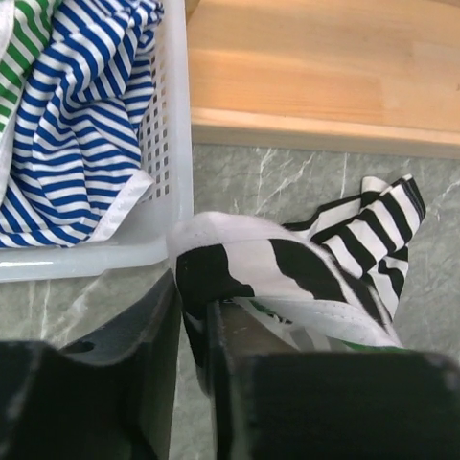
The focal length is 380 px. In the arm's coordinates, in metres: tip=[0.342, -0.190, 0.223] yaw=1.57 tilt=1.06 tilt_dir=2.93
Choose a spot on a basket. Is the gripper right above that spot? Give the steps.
Basket: at (137, 244)
Going straight down, the gripper lands at: (121, 281)
Error right in the picture: about -0.004 m
Error up in the picture: about 0.023 m
Picture right, in the arm's axes = (cos(yaw), sin(yaw)) = (cos(1.57), sin(1.57)) = (0.001, 1.000)
Picture up, in the arm's axes = (-sin(yaw), cos(yaw)) = (-1.000, 0.001)
Move = error right * picture right + error up * picture up = -0.004 * (0.001, 1.000) + 0.023 * (-1.000, 0.001) = (-0.023, -0.004) m
Goal = tip + move = (0.342, -0.190) + (-0.023, -0.004) = (0.319, -0.194) m
Length of the move = sqrt((-0.023)^2 + (-0.004)^2) = 0.023 m
Lined up (within 0.02 m)? 0.023 >= 0.02, so no
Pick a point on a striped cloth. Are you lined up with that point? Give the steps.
Striped cloth: at (78, 179)
Going straight down, the gripper lands at: (121, 281)
Error right in the picture: about -0.045 m
Error up in the picture: about 0.060 m
Picture right, in the arm's axes = (cos(yaw), sin(yaw)) = (cos(1.57), sin(1.57)) = (0.001, 1.000)
Picture up, in the arm's axes = (-sin(yaw), cos(yaw)) = (-1.000, 0.001)
Move = error right * picture right + error up * picture up = -0.045 * (0.001, 1.000) + 0.060 * (-1.000, 0.001) = (-0.060, -0.045) m
Goal = tip + move = (0.342, -0.190) + (-0.060, -0.045) = (0.282, -0.235) m
Length of the move = sqrt((-0.060)^2 + (-0.045)^2) = 0.075 m
Lined up (within 0.02 m)? 0.075 >= 0.02, so no
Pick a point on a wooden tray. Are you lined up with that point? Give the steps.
Wooden tray: at (350, 76)
Going straight down, the gripper lands at: (121, 281)
Error right in the picture: about 0.256 m
Error up in the picture: about 0.249 m
Picture right, in the arm's axes = (cos(yaw), sin(yaw)) = (cos(1.57), sin(1.57)) = (0.001, 1.000)
Picture up, in the arm's axes = (-sin(yaw), cos(yaw)) = (-1.000, 0.001)
Move = error right * picture right + error up * picture up = 0.256 * (0.001, 1.000) + 0.249 * (-1.000, 0.001) = (-0.249, 0.256) m
Goal = tip + move = (0.342, -0.190) + (-0.249, 0.256) = (0.093, 0.066) m
Length of the move = sqrt((-0.249)^2 + 0.256^2) = 0.357 m
Lined up (within 0.02 m)? 0.357 >= 0.02, so no
